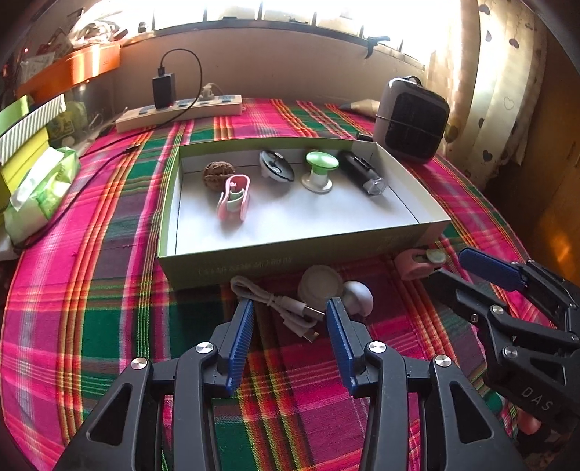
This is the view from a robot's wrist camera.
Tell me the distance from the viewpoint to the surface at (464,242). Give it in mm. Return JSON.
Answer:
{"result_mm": 216}
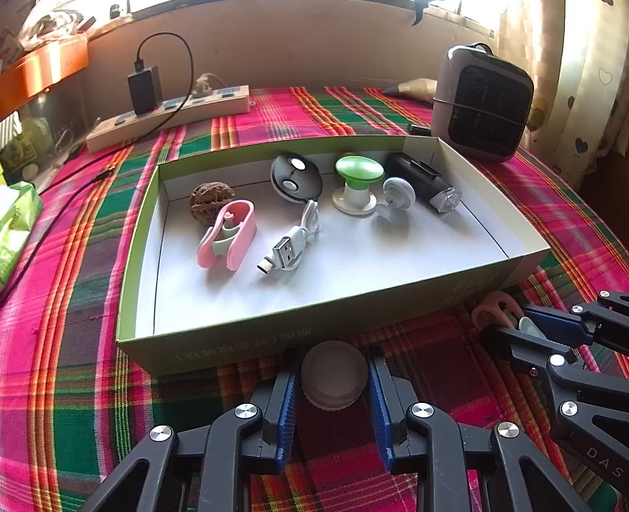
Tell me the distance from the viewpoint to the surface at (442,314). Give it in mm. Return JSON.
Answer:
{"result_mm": 145}
